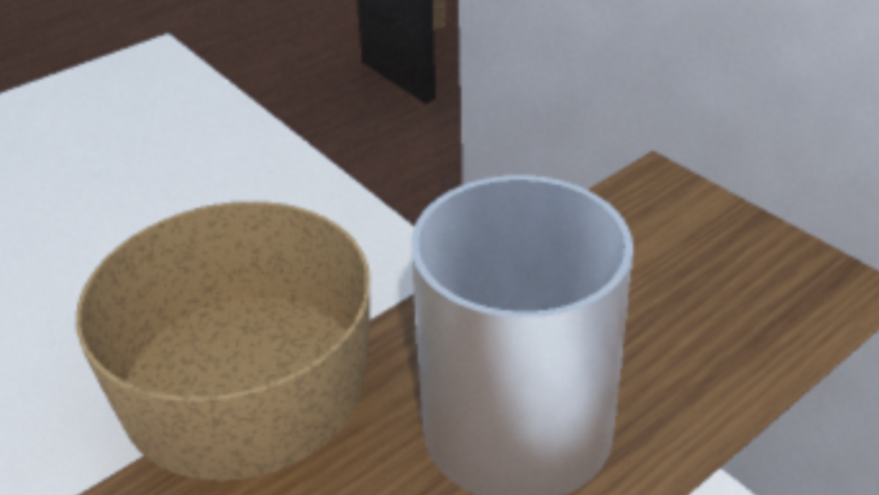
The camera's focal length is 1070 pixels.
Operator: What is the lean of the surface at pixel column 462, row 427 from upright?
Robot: 0°
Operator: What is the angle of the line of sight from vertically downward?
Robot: 50°
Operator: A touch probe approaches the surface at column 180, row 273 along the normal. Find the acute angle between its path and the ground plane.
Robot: 7°
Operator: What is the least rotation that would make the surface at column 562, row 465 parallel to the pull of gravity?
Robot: 0°
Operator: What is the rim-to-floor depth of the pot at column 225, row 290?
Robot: 3 in
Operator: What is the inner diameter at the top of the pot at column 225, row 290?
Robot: 6 in
